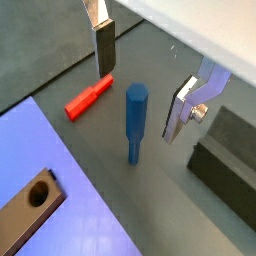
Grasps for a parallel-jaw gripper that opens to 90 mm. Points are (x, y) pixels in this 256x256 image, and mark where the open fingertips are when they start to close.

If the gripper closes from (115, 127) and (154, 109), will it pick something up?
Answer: Yes

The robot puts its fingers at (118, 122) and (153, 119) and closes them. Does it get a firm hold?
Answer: Yes

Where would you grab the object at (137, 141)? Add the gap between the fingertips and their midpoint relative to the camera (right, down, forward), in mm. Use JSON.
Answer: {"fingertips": [[116, 117], [155, 121]], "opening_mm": 44, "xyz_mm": [12, -9, 180]}

